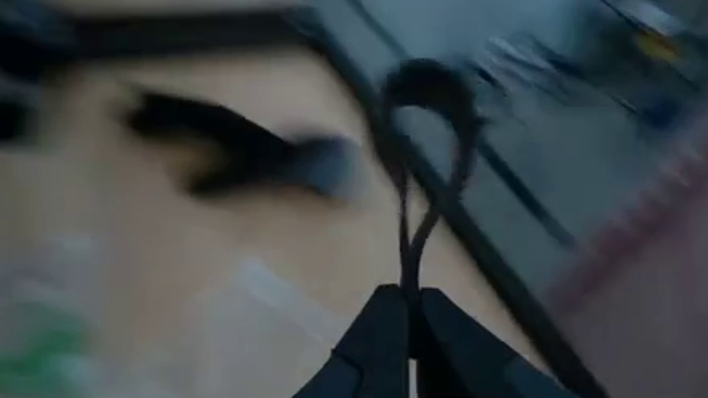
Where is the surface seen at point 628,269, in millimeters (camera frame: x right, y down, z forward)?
(532, 138, 1008)

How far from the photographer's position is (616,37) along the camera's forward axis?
8.541 feet

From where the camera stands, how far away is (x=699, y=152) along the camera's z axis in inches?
33.80

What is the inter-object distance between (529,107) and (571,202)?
0.47 metres

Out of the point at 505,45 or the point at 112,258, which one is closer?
the point at 112,258

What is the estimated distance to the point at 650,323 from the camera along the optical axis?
39.30 inches

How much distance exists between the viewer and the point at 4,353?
33.4cm

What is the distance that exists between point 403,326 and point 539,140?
6.502ft

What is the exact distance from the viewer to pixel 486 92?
2.04 metres

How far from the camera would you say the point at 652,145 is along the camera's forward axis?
2104 mm

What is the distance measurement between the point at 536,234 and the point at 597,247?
56.3cm

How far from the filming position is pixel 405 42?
2110mm

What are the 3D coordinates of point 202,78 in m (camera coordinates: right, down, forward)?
(-0.161, -0.128, 0.563)

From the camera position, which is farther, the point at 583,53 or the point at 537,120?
the point at 583,53

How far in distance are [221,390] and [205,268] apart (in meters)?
0.10

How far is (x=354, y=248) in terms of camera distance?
18.50 inches

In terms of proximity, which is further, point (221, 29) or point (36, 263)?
point (221, 29)

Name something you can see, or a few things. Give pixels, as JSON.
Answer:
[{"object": "single black rubber band", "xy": [421, 139]}]
